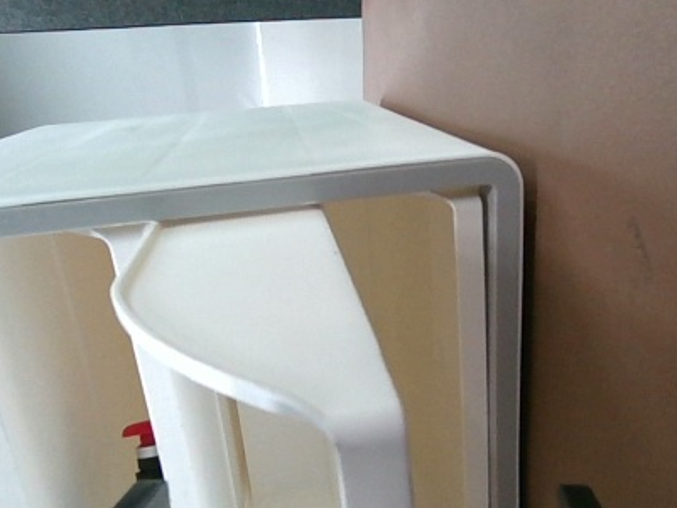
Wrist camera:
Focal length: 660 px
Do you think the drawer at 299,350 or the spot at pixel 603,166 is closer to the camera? drawer at 299,350
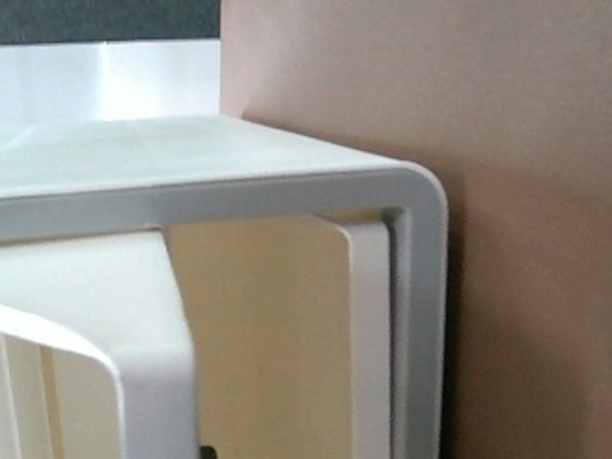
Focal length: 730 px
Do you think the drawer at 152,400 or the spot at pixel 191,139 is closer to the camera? drawer at 152,400
